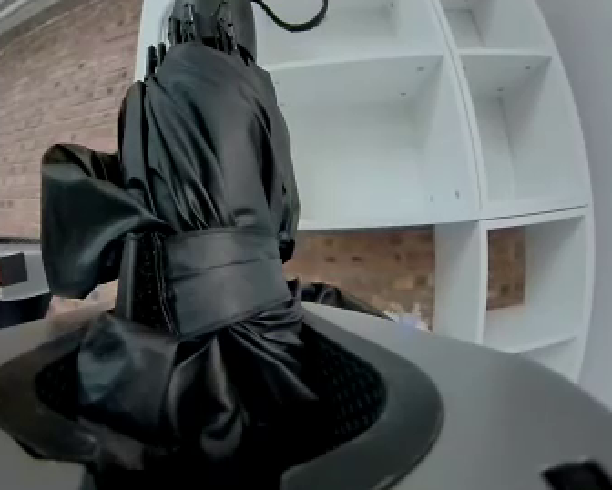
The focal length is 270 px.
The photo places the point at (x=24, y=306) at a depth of 13 cm.
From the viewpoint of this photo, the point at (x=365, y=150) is 72 cm away.
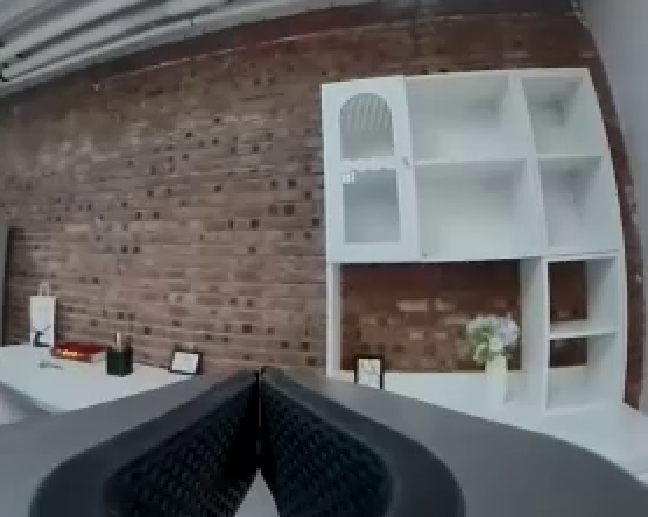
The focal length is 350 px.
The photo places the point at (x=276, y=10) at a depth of 149 cm.
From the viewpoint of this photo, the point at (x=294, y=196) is 151 cm away.
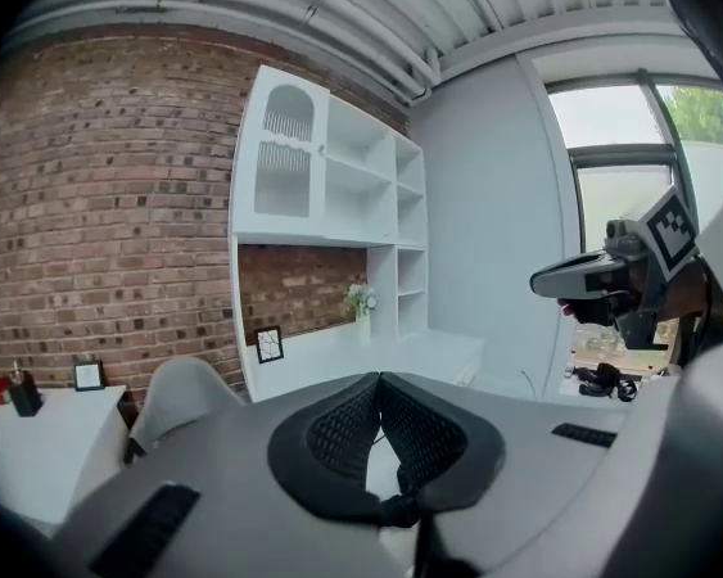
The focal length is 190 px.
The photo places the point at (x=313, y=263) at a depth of 99 cm.
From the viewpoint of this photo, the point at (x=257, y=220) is 52 cm away.
